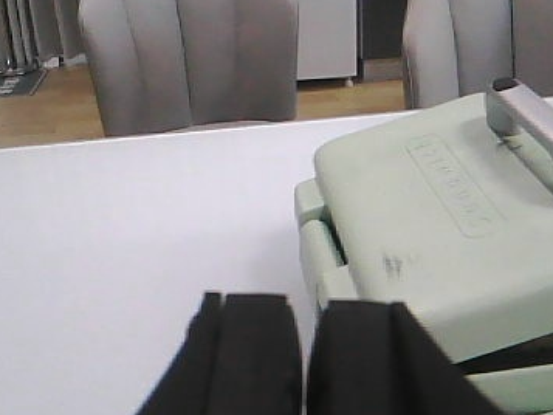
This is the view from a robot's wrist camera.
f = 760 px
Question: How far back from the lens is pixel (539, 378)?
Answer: 41.8 cm

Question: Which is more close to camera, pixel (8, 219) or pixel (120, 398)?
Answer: pixel (120, 398)

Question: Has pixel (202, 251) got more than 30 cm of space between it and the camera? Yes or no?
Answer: yes

